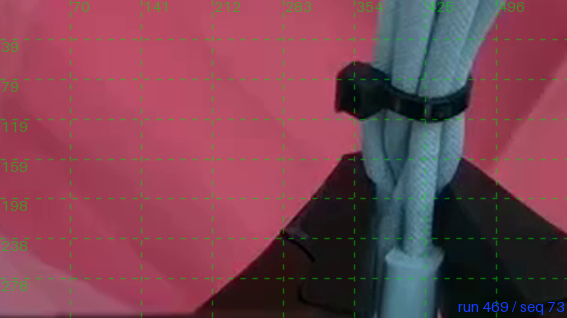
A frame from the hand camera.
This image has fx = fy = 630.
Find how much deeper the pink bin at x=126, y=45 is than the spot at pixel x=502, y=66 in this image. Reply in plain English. Depth-wise, the pink bin at x=126, y=45 exceeds the spot at pixel x=502, y=66 by 3.5 cm.
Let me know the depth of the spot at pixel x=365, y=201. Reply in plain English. The distance from the camera to the spot at pixel x=365, y=201 is 8.6 cm.
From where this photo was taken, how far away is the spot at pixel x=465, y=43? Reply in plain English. In this image, the depth of the spot at pixel x=465, y=43 is roughly 8.1 cm.
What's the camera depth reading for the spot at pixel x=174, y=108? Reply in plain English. The estimated depth of the spot at pixel x=174, y=108 from the camera is 22.2 cm.
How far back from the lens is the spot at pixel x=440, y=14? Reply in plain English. The spot at pixel x=440, y=14 lies at roughly 7.9 cm from the camera.
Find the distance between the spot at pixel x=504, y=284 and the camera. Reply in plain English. From the viewpoint of this photo, the spot at pixel x=504, y=284 is 6.6 cm away.
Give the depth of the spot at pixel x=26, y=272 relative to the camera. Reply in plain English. The spot at pixel x=26, y=272 has a depth from the camera of 26.3 cm.
